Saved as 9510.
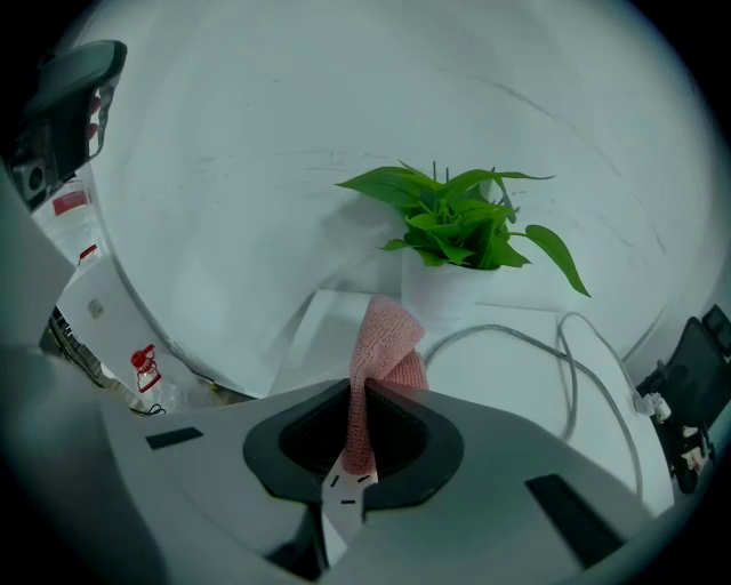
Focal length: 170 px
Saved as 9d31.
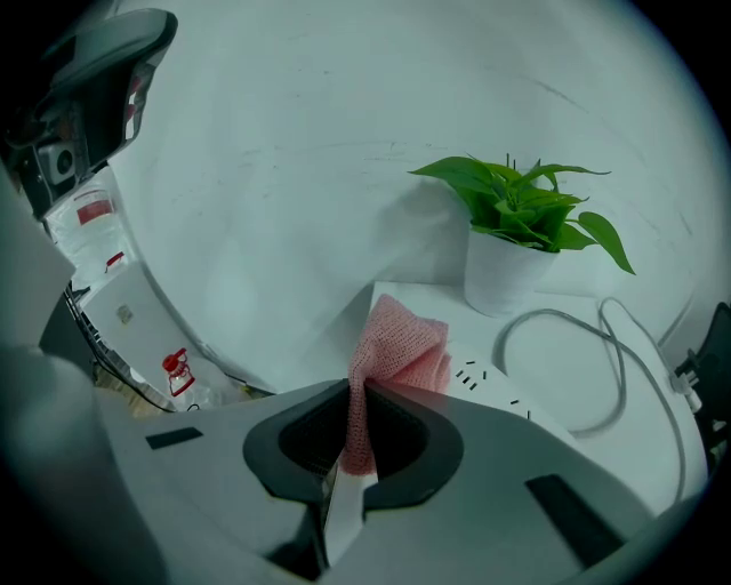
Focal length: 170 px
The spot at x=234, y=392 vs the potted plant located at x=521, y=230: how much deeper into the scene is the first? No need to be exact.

473 mm.

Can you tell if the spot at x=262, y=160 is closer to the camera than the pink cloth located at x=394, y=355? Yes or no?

No.

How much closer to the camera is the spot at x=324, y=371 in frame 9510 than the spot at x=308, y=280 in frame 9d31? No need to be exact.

137 mm.

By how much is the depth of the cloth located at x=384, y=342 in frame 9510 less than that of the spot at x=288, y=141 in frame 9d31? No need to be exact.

61 mm.

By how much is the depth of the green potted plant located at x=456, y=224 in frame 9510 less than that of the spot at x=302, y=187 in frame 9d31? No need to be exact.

93 mm.

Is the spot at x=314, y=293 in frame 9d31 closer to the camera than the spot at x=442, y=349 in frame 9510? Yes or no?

No.

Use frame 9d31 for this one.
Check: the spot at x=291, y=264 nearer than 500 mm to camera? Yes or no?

Yes.

